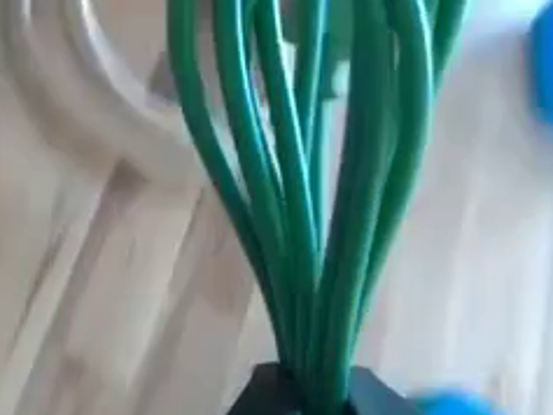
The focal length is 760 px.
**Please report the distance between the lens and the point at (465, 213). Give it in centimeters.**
49.2

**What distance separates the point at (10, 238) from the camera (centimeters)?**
30.7

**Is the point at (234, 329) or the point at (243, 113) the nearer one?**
point at (243, 113)

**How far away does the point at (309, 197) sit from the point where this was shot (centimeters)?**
10.1

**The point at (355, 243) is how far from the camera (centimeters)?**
9.5

